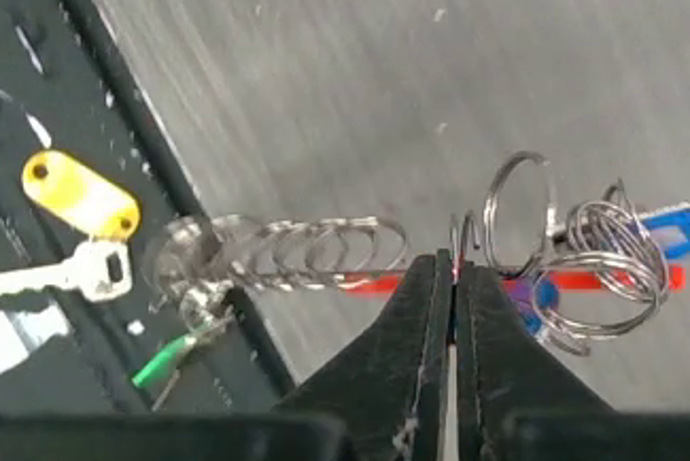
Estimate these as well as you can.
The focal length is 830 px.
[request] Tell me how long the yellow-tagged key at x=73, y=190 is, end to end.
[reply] 50mm
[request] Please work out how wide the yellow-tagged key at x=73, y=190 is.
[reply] 24mm
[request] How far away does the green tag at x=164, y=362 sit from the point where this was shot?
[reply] 345mm
